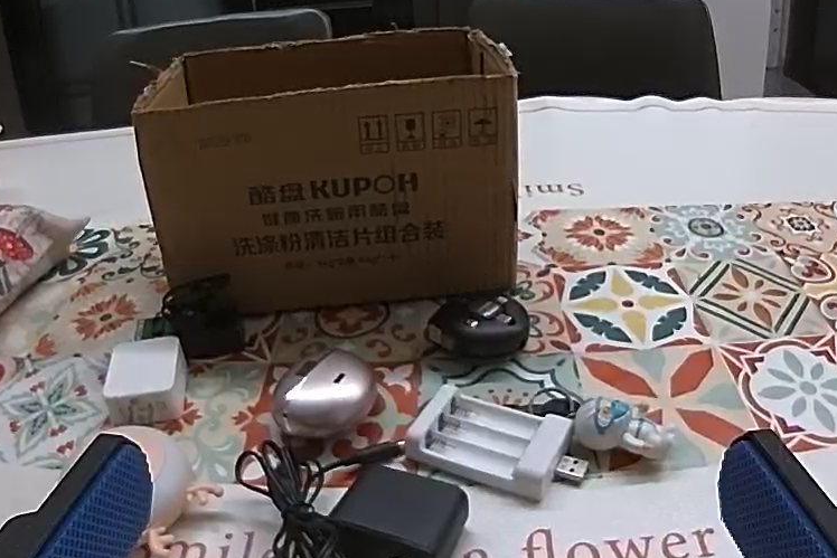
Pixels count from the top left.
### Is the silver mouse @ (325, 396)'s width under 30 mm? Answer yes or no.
no

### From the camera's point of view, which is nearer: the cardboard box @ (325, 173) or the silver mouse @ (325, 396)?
The silver mouse is nearer the lens.

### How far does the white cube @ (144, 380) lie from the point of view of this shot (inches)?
About 14 in from the camera.

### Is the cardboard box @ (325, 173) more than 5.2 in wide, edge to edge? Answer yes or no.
yes

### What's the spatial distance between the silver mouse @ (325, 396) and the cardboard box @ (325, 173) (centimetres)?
13 cm

